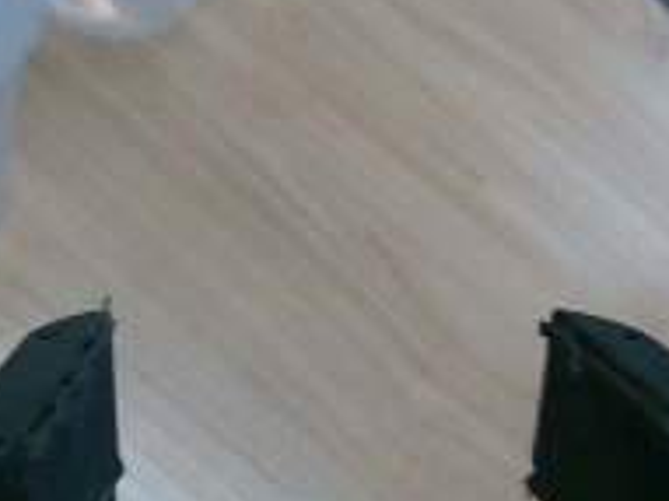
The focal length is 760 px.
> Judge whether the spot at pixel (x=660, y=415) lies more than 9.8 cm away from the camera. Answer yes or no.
no
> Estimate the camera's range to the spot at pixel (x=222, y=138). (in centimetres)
28.2
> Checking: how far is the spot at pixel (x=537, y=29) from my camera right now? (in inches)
14.9
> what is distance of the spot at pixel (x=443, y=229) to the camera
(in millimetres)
305
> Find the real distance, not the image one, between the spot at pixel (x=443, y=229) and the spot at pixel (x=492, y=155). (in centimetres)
4.8
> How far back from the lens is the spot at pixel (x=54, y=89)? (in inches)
10.3
